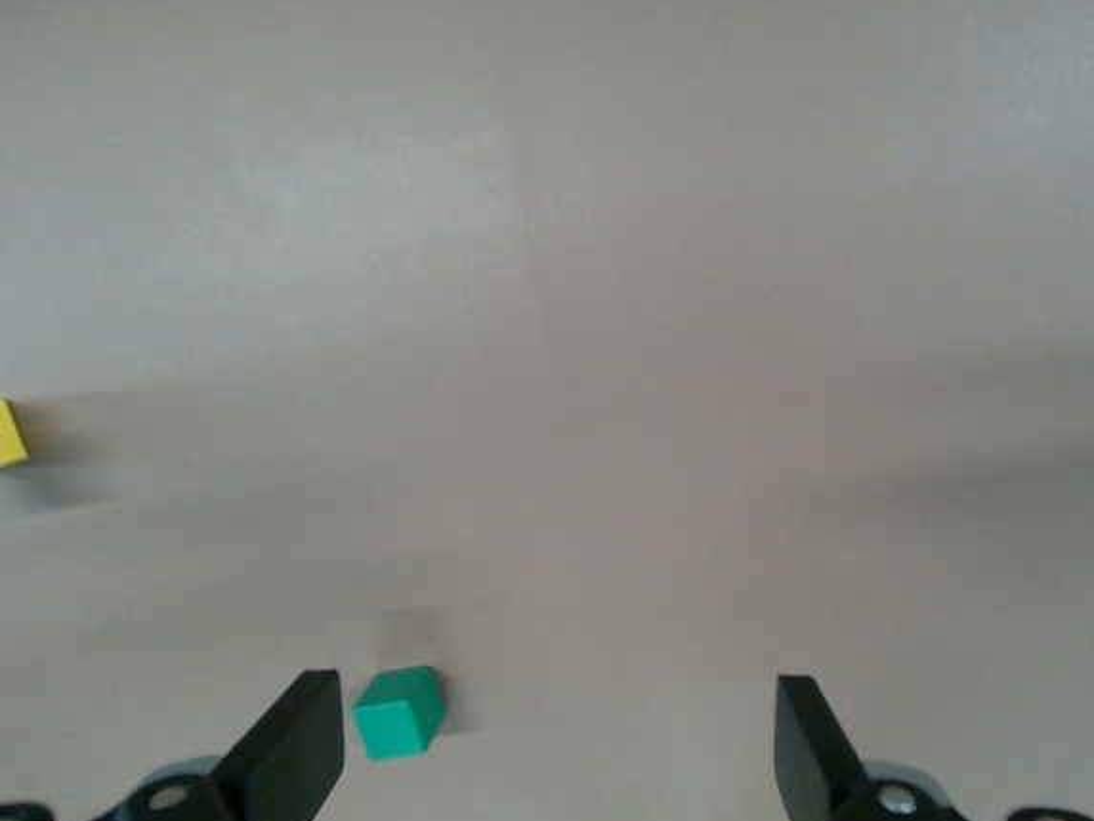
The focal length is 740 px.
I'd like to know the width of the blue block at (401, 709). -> 68 millimetres
